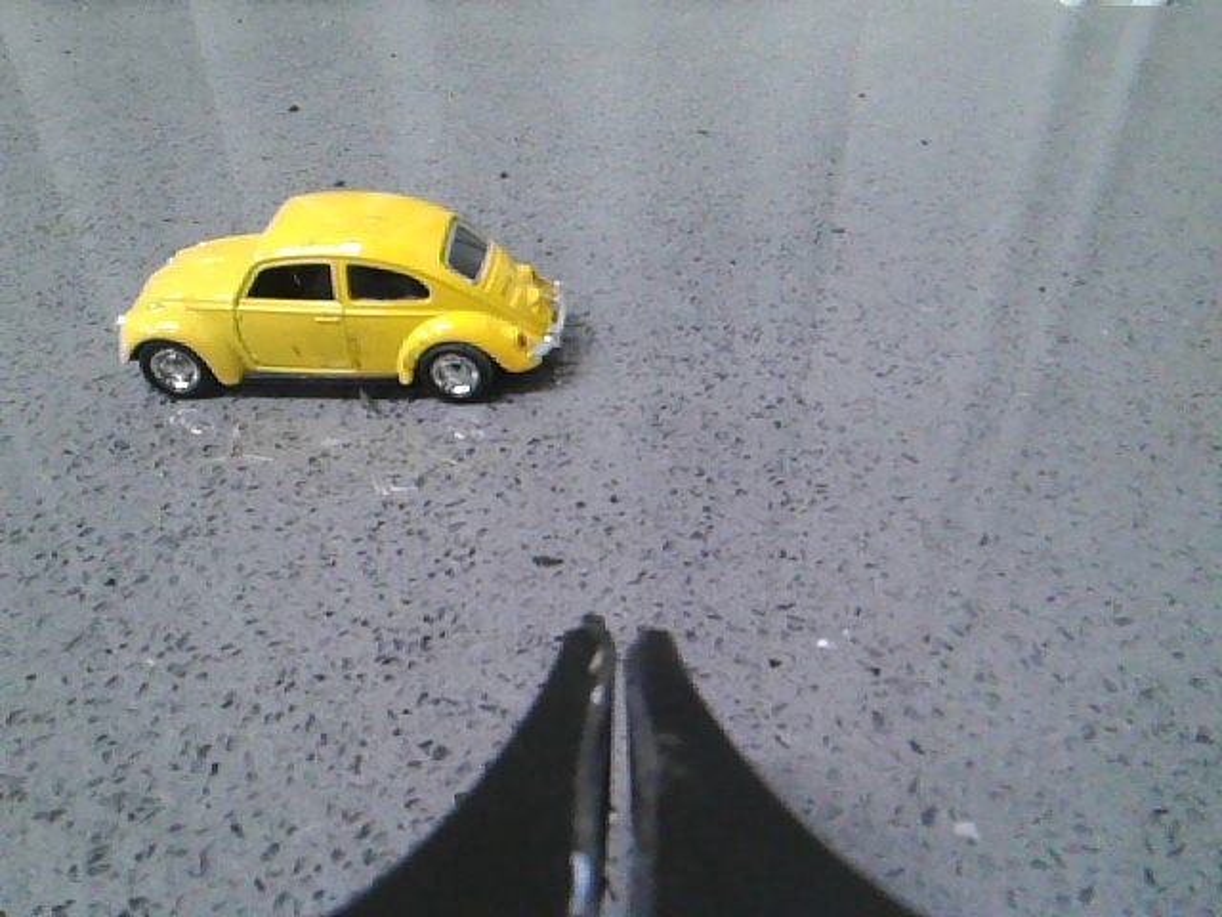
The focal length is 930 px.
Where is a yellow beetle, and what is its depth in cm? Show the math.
Position in the image: (358, 281)
Endpoints: (142, 292), (562, 298)
Size in the image = √((562 − 142)² + (298 − 292)²) = 420 px
Actual size ≈ 10.5 cm
Distance from the camera = focal length × actual size ÷ size in the image = 930 × 10.5 ÷ 420 = 23.2 cm
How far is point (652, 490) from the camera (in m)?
0.210
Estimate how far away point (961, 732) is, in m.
0.160
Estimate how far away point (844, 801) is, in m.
0.150
